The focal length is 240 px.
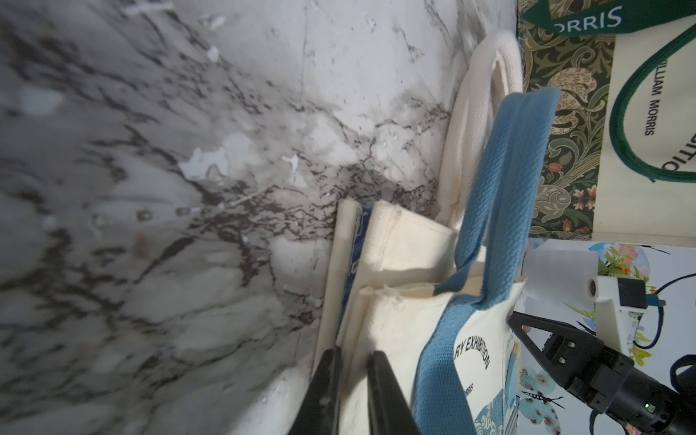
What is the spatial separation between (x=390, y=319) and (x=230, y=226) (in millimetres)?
67

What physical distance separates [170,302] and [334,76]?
0.095 metres

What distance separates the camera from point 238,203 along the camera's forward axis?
0.077m

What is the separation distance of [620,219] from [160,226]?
47.9 centimetres

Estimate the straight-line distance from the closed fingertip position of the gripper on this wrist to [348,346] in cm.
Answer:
0.6

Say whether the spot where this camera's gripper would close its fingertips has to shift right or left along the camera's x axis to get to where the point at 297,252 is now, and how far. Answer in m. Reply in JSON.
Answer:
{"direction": "left", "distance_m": 0.021}

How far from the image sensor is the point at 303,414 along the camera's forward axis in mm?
63

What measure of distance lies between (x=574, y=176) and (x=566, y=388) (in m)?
0.248

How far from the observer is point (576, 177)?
33.3 cm

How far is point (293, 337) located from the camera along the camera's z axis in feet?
0.311

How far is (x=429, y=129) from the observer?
0.539 feet

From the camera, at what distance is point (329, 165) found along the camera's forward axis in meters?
0.103

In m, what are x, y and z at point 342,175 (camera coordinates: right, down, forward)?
(-0.004, -0.019, 0.109)

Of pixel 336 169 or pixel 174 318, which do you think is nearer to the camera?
pixel 174 318

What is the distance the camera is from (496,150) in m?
0.126

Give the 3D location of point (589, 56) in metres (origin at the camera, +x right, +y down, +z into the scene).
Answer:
(0.285, -0.186, 0.291)

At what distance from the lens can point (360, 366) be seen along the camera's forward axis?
91mm

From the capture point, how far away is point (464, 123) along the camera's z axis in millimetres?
174

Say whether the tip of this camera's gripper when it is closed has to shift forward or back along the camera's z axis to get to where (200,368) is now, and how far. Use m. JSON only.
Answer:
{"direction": "back", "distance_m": 0.023}

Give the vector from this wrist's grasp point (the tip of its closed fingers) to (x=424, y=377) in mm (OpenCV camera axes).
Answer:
(42, 33, 44)

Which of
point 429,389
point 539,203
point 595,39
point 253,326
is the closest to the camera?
point 253,326

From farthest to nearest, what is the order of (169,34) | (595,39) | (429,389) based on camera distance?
(595,39) > (429,389) > (169,34)

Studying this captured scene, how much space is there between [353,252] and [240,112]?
6.5 centimetres

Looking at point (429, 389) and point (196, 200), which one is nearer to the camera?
point (196, 200)

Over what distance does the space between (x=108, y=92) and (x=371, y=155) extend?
0.094m

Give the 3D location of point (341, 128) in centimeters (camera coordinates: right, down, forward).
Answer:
(-0.4, -3.8, 10.6)
